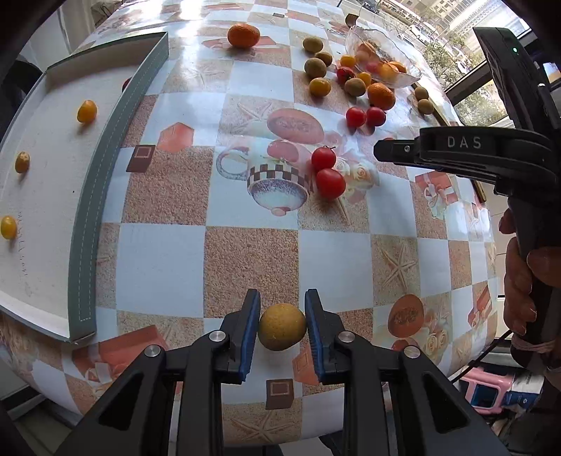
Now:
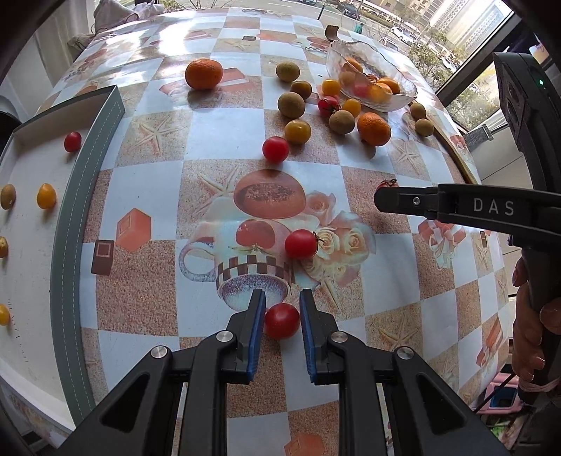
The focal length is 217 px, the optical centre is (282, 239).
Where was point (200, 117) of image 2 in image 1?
[239, 66]
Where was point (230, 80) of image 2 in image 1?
[264, 44]
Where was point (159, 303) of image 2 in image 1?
[192, 195]
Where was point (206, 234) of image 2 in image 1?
[242, 145]
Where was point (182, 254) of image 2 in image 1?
[219, 157]
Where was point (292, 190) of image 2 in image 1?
[313, 126]
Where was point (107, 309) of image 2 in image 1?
[136, 202]
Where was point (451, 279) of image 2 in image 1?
[444, 230]
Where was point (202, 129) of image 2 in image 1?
[241, 74]
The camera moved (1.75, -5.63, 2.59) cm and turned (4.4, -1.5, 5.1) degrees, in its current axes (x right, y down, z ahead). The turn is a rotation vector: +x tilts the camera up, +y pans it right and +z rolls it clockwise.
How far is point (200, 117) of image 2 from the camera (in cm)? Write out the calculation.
Same point in image 1: (239, 66)
Lens distortion: too large to triangulate
Depth by eye ≈ 16.4 cm
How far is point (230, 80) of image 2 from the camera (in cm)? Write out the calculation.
Same point in image 1: (264, 44)
Lens distortion: too large to triangulate
Depth by eye ≈ 18.6 cm
